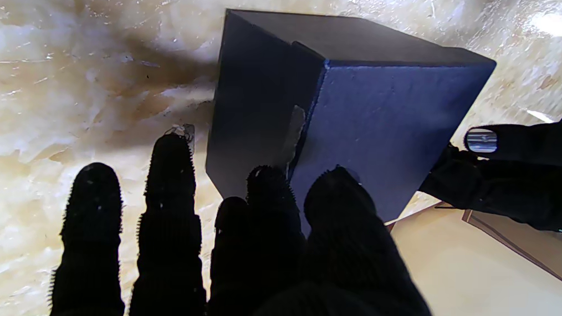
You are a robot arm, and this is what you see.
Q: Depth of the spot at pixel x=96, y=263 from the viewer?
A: around 8.4 cm
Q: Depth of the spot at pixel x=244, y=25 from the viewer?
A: around 16.5 cm
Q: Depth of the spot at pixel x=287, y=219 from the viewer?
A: around 11.1 cm
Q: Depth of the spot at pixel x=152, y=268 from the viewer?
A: around 8.7 cm
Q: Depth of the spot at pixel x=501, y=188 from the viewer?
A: around 21.5 cm
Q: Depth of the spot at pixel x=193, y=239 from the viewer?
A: around 9.7 cm
